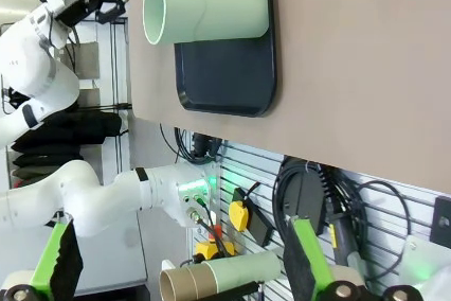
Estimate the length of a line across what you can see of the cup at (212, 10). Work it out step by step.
Real span ≈ 17.0 cm
Edge pixels: (143, 10), (268, 10)
Apparent span = 268 - 143 = 125 px
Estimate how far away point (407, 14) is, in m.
0.297
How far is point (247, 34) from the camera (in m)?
0.507
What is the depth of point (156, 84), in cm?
96.6
